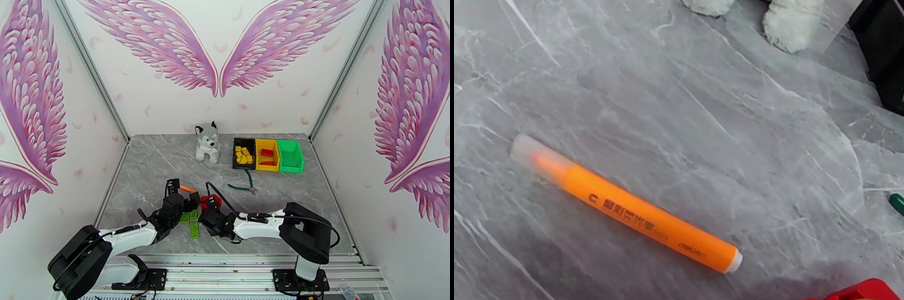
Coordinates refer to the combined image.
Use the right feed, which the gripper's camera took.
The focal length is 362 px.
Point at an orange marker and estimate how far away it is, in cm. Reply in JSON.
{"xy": [631, 208], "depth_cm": 17.3}
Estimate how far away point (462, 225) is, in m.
0.15
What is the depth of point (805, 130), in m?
0.26
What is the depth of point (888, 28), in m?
0.32
